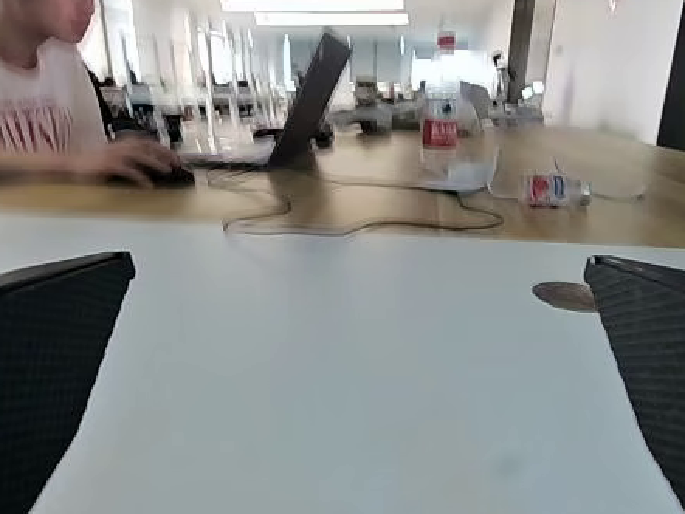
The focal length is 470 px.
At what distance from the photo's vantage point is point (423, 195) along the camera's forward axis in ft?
2.086

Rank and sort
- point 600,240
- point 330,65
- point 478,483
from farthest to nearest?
point 330,65
point 600,240
point 478,483

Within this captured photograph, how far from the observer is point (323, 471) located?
0.604 feet

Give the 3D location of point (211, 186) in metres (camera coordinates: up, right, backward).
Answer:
(0.107, -0.197, -0.720)

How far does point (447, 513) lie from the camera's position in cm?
16.4

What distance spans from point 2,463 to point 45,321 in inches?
0.80

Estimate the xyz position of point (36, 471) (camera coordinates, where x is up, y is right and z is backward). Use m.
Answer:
(-0.031, -0.044, -0.072)

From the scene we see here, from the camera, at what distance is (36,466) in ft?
0.237

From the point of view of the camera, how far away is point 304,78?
792 mm

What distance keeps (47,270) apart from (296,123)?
0.790m

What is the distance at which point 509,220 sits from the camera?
0.521 meters

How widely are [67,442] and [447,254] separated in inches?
13.69

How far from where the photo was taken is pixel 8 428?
0.066 meters

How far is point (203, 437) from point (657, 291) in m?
0.183

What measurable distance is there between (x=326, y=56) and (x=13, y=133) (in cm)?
55.9

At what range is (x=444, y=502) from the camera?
0.169m

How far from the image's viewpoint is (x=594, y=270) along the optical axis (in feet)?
0.300

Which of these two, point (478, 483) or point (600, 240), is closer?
point (478, 483)

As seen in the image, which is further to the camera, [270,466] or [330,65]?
[330,65]

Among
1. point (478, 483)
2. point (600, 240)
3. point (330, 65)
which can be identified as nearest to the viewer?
point (478, 483)

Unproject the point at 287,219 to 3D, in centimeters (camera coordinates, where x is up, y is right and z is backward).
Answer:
(4.3, -6.1, -52.7)

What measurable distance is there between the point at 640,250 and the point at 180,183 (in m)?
0.622
